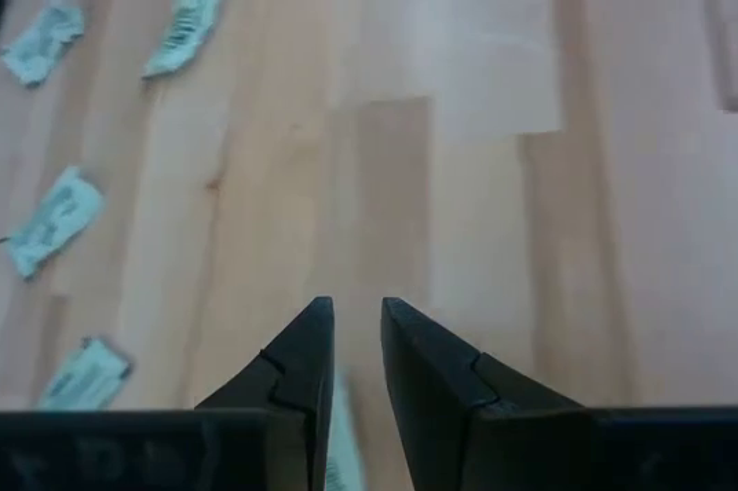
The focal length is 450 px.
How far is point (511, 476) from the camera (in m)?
0.05
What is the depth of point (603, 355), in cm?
12.8
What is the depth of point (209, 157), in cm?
19.8
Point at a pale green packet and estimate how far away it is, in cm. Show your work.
Pixel: (70, 205)
Edges: (13, 260), (89, 184)
Size in the image = √((89 − 13)² + (260 − 184)²) = 107 px
True size ≈ 5.3 cm
Distance from the camera = focal length × true size ÷ size in the image = 450 × 5.3 ÷ 107 = 22.3 cm
